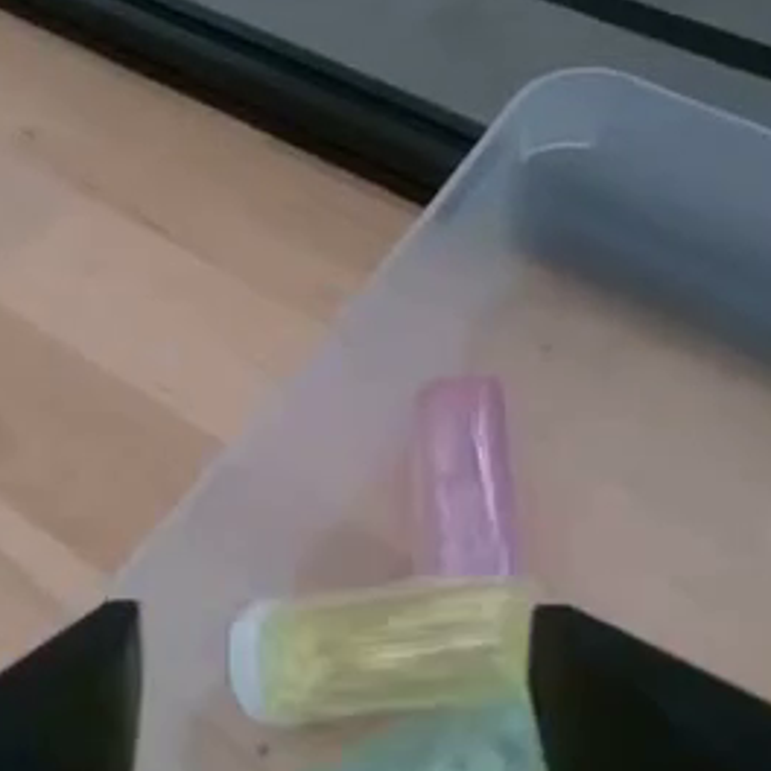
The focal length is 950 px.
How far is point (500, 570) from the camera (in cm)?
22.7
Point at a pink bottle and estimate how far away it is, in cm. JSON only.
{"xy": [459, 474], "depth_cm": 23.9}
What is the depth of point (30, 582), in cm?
23.4
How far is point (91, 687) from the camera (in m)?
0.09
